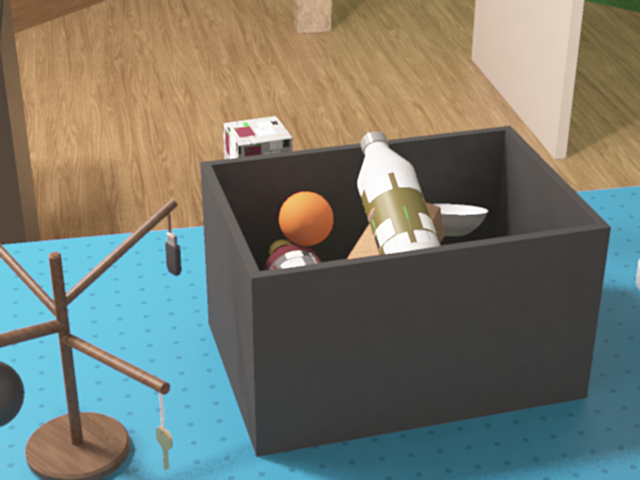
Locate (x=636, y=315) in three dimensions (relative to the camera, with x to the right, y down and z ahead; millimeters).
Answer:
(393, 94, 1506)

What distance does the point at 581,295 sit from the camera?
50.57 inches

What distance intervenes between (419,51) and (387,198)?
3144 millimetres

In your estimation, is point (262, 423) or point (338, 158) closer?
point (262, 423)

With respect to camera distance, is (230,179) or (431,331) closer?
(431,331)

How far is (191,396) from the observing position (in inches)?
53.54

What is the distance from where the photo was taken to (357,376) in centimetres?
125.5

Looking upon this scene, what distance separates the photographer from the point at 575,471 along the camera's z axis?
1.253 meters

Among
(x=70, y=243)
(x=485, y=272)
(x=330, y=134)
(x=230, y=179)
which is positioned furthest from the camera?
(x=330, y=134)

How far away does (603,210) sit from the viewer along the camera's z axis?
1.743 metres

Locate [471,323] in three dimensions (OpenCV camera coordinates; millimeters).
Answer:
(158, 87, 1262)

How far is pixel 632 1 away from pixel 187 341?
3685 millimetres

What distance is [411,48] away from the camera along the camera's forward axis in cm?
436.9

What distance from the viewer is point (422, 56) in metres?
4.301

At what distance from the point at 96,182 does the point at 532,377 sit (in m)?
2.316

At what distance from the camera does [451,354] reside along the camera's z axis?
127.5 centimetres

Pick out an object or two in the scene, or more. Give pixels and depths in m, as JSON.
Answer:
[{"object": "bottle", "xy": [393, 199], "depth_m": 1.274}, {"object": "USB stick", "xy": [173, 255], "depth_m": 1.253}]

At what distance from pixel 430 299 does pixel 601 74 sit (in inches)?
122.70
